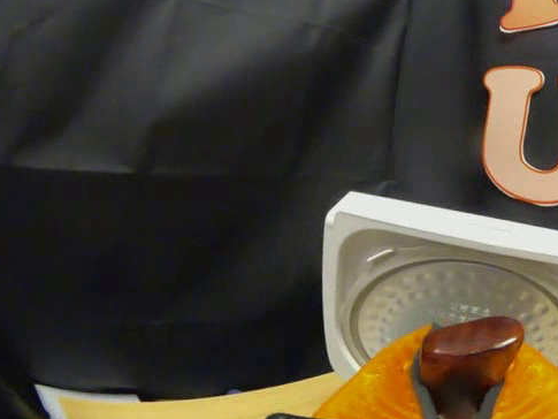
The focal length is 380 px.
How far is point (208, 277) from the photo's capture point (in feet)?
2.688

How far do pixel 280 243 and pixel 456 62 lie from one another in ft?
2.118

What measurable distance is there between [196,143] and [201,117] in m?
0.057

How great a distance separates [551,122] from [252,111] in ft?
1.998

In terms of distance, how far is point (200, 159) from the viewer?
0.751 m

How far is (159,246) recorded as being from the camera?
2.485ft

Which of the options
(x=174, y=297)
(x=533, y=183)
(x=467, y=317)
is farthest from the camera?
(x=174, y=297)

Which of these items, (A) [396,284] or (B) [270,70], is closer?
(A) [396,284]

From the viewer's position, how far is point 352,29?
0.808 meters

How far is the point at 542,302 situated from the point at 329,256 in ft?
0.494

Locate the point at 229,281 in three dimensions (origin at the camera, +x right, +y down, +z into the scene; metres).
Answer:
(-0.126, 0.183, 0.841)

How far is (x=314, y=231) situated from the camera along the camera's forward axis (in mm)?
904

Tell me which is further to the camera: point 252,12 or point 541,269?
point 252,12

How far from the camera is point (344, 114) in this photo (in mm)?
861

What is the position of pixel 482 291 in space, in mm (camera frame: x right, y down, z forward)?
(126, 65, 208)

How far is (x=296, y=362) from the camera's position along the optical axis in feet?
3.208

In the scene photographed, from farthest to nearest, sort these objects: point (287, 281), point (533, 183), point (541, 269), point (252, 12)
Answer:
point (287, 281) > point (252, 12) > point (533, 183) > point (541, 269)

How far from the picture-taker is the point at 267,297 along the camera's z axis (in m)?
0.893

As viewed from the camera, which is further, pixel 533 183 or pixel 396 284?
pixel 533 183

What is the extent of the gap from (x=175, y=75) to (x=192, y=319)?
22.68 inches

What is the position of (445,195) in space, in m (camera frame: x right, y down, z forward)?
(0.382, -0.035, 0.786)

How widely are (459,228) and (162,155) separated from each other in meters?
0.634

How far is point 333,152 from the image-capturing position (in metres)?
0.874
